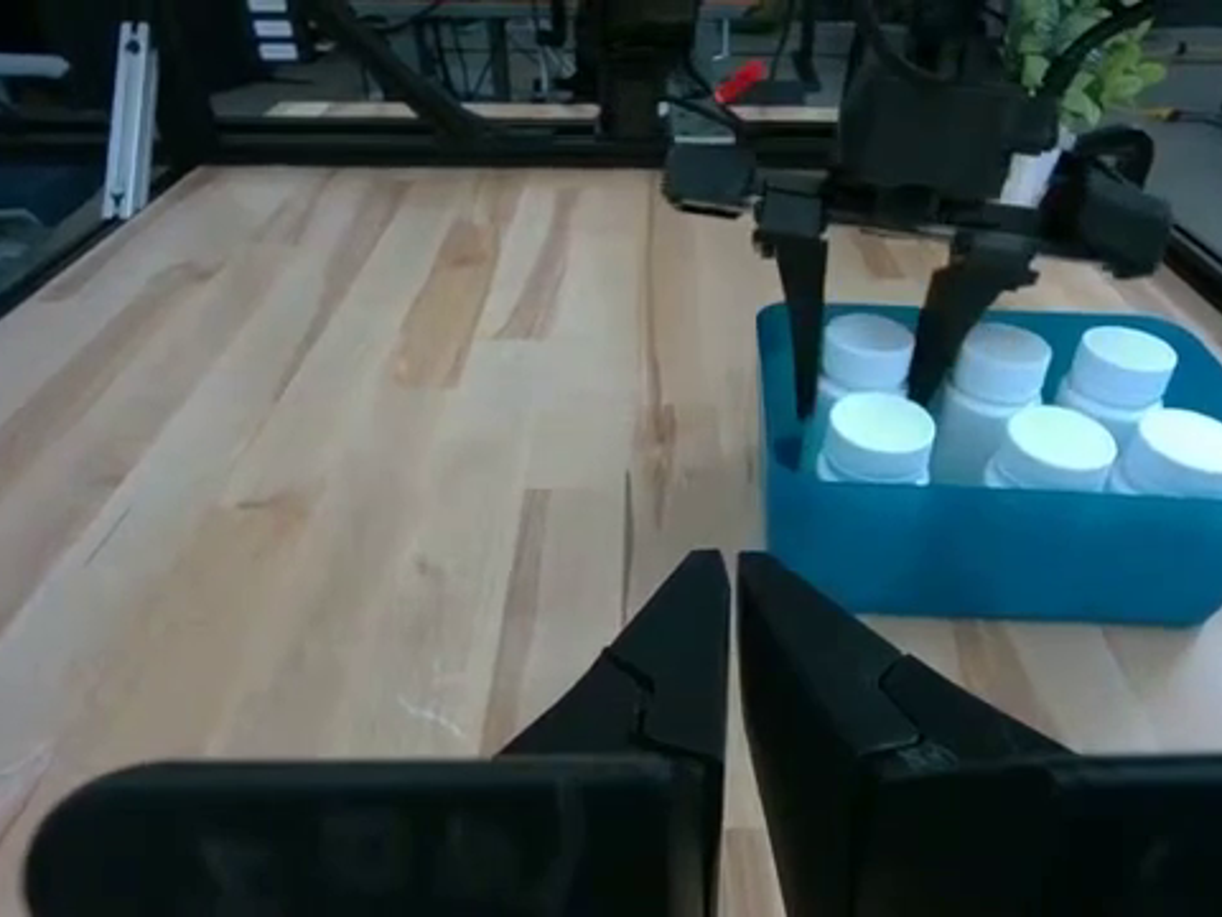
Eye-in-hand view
1. Now find how far the teal basket near (938,551) is from the bottle near (1057,454).
5.1 centimetres
2. What does the bottle near (1057,454) measure across?
3.8 centimetres
3. Depth estimate for the round white cap near (882,429), please.
28.4 centimetres
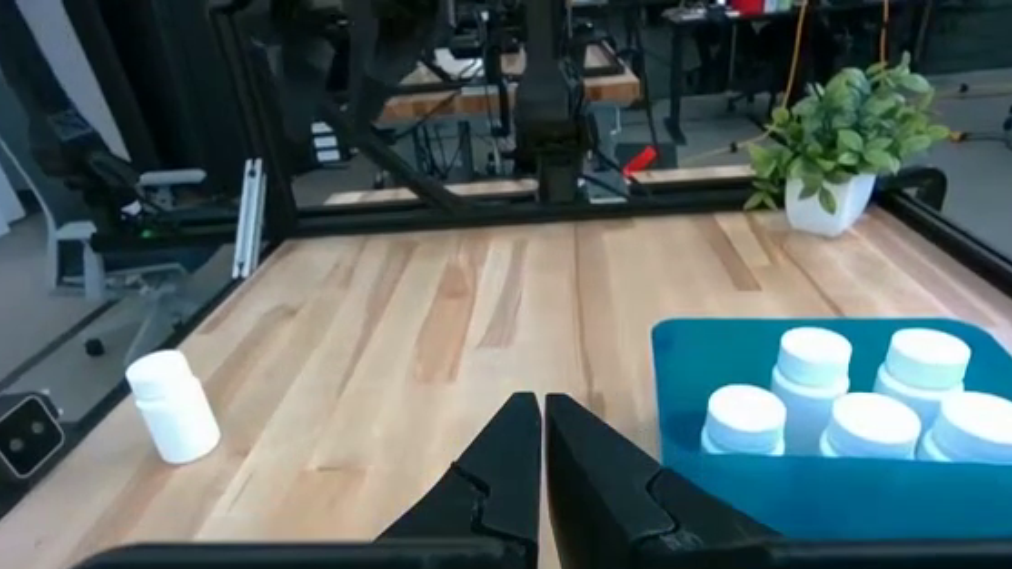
4. Now find how far the plant near (856,126) is from the round white cap near (929,355).
34.2 centimetres
5. Depth estimate for the teal basket, please.
27.6 centimetres
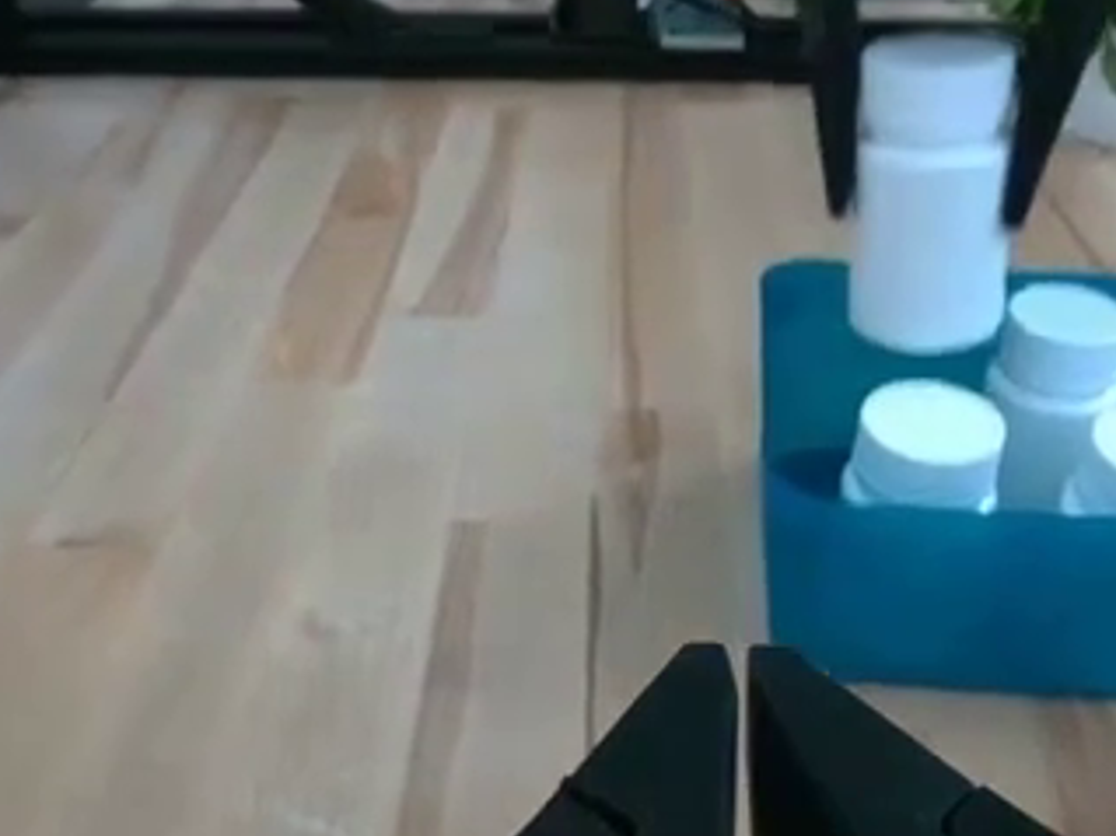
6. Now find how far the bottle near (1068,327) is from the teal basket near (1016,603).
9.1 centimetres
7. Depth estimate for the teal basket, please.
28.4 centimetres
